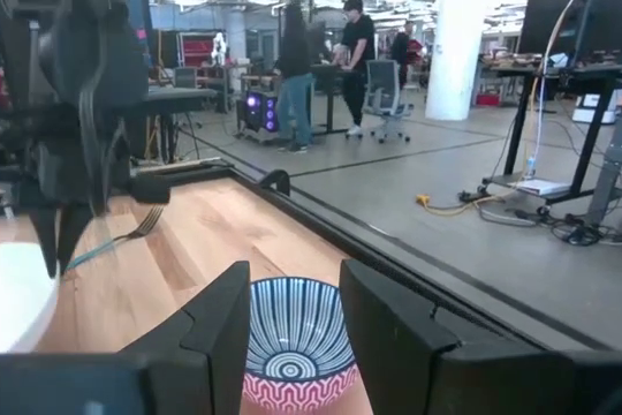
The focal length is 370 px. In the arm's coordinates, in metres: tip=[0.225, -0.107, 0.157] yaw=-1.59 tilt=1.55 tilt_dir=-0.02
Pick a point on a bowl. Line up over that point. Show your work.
Bowl: pixel (293, 339)
Spot straight below the gripper: below the picture
Error right in the picture ≈ 0.021 m
Error up in the picture ≈ 0.162 m
Picture right, in the arm's axes = (cos(yaw), sin(yaw)) = (cos(-1.59), sin(-1.59)) = (-0.019, -1.000)
Picture up, in the arm's axes = (-sin(yaw), cos(yaw)) = (1.000, -0.019)
Move = error right · picture right + error up · picture up = 0.021 · (-0.019, -1.000) + 0.162 · (1.000, -0.019) = (0.162, -0.024) m
Target = tip + move = (0.225, -0.107) + (0.162, -0.024) = (0.387, -0.131) m
Distance to move = √(0.162² + (-0.024)²) = 0.164 m
Lined up to begin with (within 0.02 m)? 0.164 ≥ 0.02, so no
